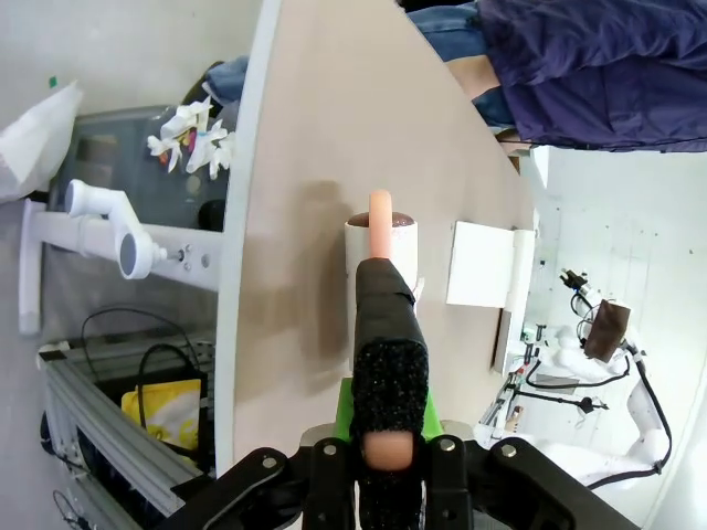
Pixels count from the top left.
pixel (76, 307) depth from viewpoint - 92 centimetres
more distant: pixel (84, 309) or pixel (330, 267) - Pixel (84, 309)
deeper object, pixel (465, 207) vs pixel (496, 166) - Pixel (496, 166)
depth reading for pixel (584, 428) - 331 centimetres
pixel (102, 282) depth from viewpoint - 98 centimetres
